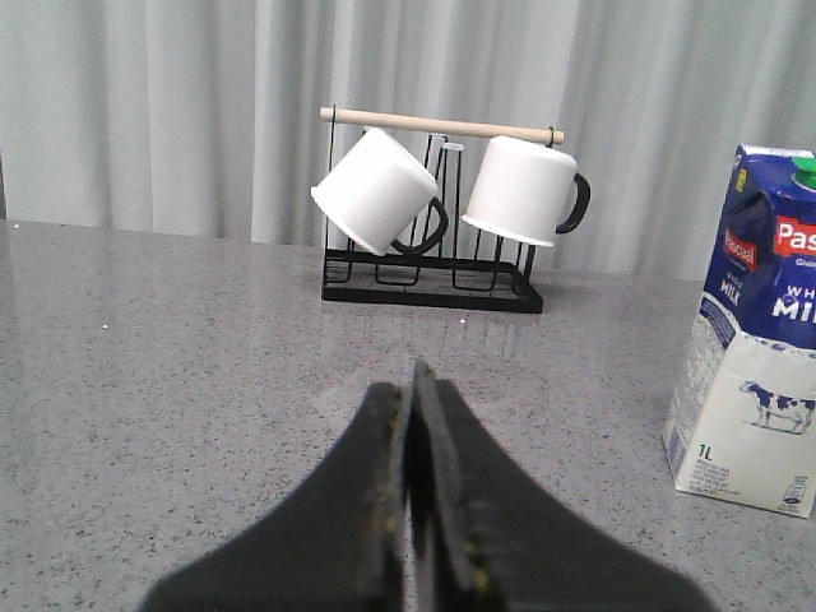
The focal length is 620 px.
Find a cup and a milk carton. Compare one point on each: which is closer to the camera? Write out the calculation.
Cup: pixel (525, 179), depth ≈ 56.4 cm
Milk carton: pixel (741, 427), depth ≈ 35.5 cm
Comparison: 35.5 < 56.4
Closer to the camera: milk carton
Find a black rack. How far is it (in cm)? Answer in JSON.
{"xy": [443, 279], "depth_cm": 71.0}
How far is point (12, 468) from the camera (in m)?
0.341
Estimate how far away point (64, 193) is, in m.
0.750
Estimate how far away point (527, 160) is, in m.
0.560
